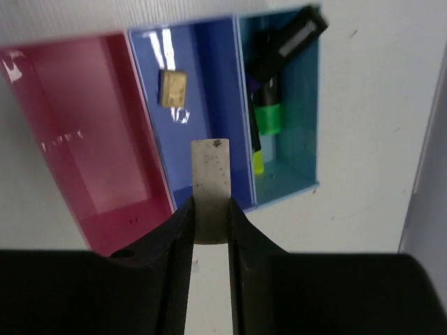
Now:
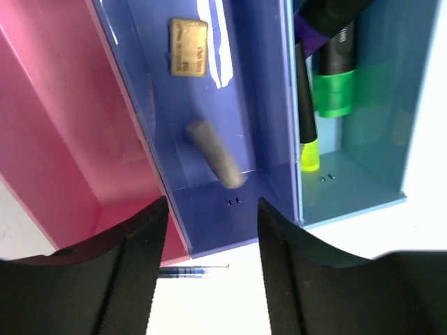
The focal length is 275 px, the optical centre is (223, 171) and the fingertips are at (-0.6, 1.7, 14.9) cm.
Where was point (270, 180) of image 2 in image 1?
[231, 182]
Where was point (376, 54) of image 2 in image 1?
[292, 95]
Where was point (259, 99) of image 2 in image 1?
[220, 123]
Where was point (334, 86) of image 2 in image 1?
[268, 113]
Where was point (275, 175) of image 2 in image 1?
[236, 177]
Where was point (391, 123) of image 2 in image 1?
[305, 138]
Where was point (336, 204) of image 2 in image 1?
[277, 191]
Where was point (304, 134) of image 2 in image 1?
[253, 144]
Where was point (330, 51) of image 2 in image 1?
[264, 92]
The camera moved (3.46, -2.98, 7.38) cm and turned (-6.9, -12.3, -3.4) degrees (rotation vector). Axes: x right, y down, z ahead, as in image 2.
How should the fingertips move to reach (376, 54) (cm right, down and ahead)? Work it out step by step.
Match in image 1: (292, 95)
Lens distortion: small
Without the rotation = (292, 95) rotated by (6.9, 12.3, 3.4) degrees = (370, 56)
Shift in x = 370 - 376 = -6 px, too small to triangulate
Depth by eye ≈ 17.1 cm
Right of the camera ≈ 9.7 cm
Down from the camera ≈ -7.4 cm
From the fingertips = (right, down, depth) - fingertips = (9.7, -7.4, 17.1) - (-0.6, 1.7, 14.9) = (10.3, -9.1, 2.2) cm
Would closing now pinch that exact spot? no
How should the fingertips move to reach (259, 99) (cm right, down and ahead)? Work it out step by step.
Match in image 1: (220, 123)
Lens distortion: small
Without the rotation = (220, 123) rotated by (6.9, 12.3, 3.4) degrees = (285, 88)
Shift in x = 285 - 259 = 26 px
Pixels from centre = 285 - 223 = 62 px
Depth = (focal length × move right - pixels from centre × move ahead) / shift = (275 × 3.46 - 62 × 7.38) / 26 = (951.5 - 457.56) / 26 = 493.94 / 26 = 19.0 cm
Right of the camera = (x - centre x) × depth / focal length = (259 - 223) × 19.0 / 275 = 2.5 cm
Down from the camera = (y - centre y) × depth / focal length = (99 - 171) × 19.0 / 275 = -5.0 cm
From the fingertips = (right, down, depth) - fingertips = (2.5, -5.0, 19.0) - (-0.6, 1.7, 14.9) = (3.1, -6.7, 4.1) cm
Would closing now pinch that exact spot? no
